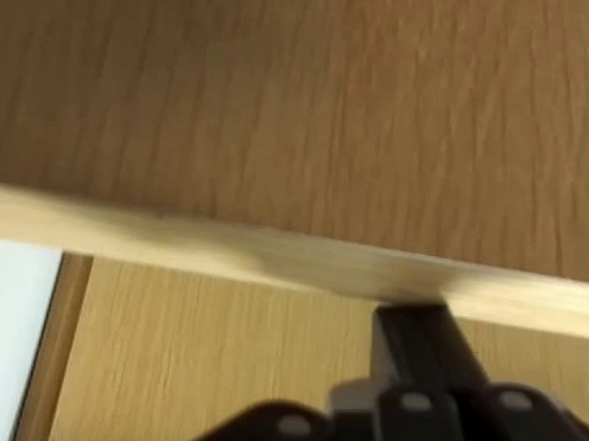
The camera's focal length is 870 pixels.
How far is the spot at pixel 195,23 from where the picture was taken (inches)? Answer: 6.8
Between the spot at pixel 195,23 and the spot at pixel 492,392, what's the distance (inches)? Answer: 3.6
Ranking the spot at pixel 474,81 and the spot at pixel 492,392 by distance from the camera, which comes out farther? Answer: spot at pixel 474,81
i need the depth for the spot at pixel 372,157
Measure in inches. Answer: 6.5
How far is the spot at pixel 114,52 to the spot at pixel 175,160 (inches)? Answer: 1.0
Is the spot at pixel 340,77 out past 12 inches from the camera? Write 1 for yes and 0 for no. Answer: 0
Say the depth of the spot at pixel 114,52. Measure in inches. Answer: 6.5
